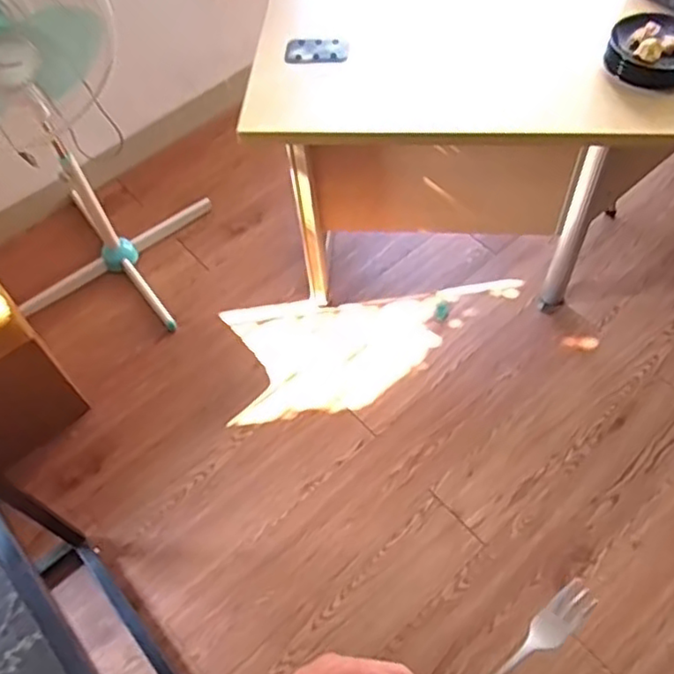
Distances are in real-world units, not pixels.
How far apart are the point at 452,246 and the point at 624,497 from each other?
0.748m

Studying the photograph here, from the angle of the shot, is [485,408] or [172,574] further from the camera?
[485,408]

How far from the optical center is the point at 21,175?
1669mm

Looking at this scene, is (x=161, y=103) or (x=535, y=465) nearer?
(x=535, y=465)

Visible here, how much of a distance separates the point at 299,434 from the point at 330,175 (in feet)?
1.965

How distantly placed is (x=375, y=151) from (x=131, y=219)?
970mm

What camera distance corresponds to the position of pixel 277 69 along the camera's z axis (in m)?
1.107

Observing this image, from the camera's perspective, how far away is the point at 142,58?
6.338ft

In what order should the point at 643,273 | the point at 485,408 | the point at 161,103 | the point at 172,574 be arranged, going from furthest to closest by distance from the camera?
the point at 161,103
the point at 643,273
the point at 485,408
the point at 172,574

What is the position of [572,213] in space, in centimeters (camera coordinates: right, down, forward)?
(50.7, -26.6, 144.3)

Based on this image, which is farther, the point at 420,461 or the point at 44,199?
the point at 44,199

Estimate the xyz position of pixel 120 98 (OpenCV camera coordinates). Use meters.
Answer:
(-0.633, -0.697, 1.954)

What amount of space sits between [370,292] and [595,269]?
1.939ft

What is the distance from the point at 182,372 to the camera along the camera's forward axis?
168.2 cm

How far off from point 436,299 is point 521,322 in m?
0.221

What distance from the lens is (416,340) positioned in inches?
65.79

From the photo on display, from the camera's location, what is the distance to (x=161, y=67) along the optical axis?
78.41 inches

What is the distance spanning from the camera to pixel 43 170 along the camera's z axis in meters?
1.711

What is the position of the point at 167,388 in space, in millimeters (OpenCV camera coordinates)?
(-422, 128, 1662)

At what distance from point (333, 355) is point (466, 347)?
1.074 feet

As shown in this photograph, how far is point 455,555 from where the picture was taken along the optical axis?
1.404 m

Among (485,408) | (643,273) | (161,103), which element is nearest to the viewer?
(485,408)

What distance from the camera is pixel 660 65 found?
0.999 meters
